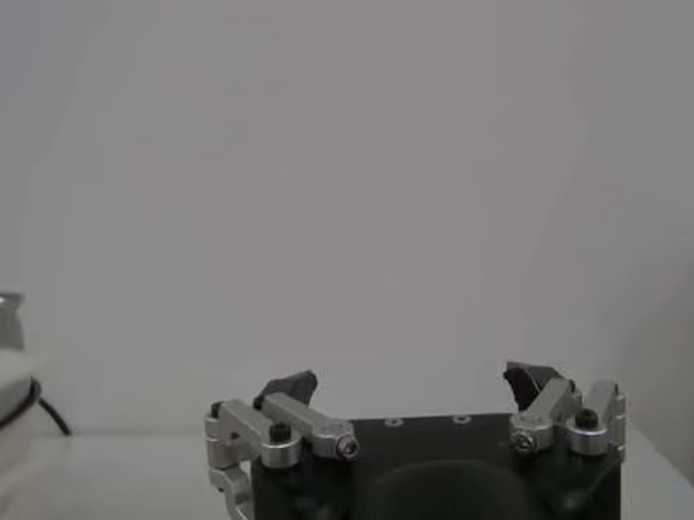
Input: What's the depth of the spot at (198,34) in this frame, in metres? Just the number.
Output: 0.537
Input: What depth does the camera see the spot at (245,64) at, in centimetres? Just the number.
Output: 52.7
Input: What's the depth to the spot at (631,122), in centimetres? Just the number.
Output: 47.1
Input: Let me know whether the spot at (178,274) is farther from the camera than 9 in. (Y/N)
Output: Y
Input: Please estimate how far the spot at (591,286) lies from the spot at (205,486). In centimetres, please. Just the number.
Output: 46.9
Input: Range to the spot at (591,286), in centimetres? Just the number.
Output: 50.7
